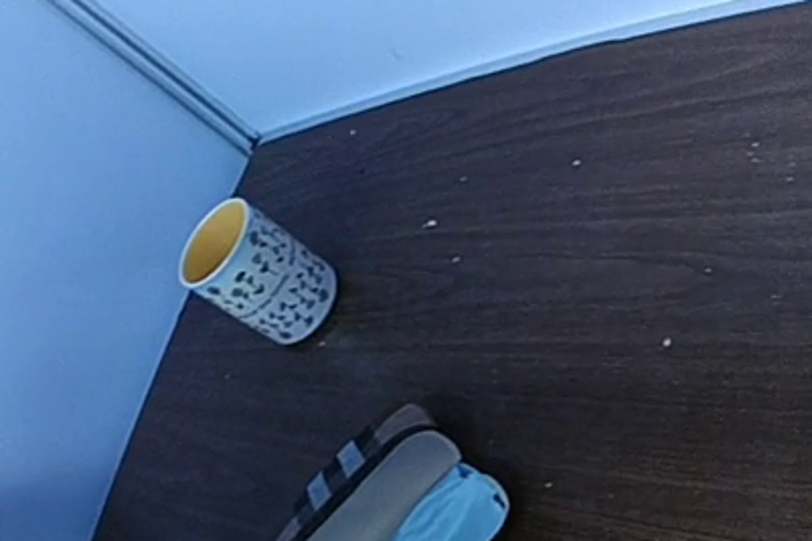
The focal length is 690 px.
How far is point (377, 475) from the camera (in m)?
0.40
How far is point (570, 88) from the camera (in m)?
0.56
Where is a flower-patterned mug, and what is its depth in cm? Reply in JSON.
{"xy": [244, 264], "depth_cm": 55.2}
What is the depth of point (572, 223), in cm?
48.9
